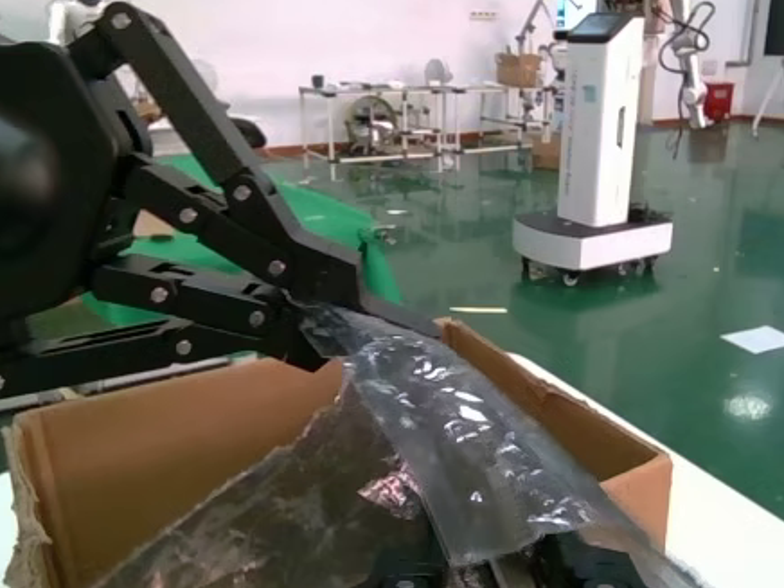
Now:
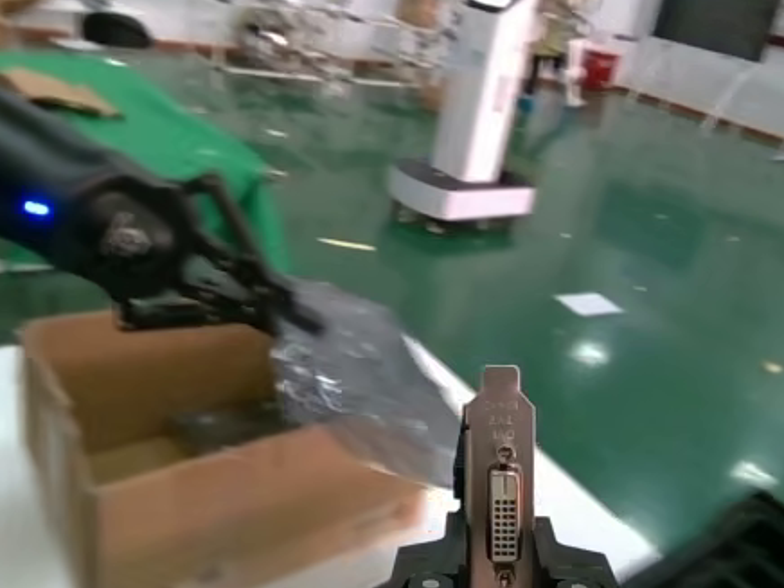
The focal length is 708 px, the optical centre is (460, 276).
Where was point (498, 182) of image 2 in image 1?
[633, 222]
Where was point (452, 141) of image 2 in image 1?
[575, 186]
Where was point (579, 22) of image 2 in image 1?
[697, 35]
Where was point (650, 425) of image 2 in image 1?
out of view
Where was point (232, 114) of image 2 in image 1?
[350, 202]
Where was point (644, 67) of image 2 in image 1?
[763, 90]
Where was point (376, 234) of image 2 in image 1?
[509, 296]
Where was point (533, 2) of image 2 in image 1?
[641, 24]
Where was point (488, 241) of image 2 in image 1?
[629, 287]
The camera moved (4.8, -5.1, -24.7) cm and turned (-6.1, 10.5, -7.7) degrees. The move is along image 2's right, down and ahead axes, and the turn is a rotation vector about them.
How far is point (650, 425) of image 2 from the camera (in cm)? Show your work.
In image 1: out of view, so can't triangulate
Depth by eye ≈ 227.9 cm
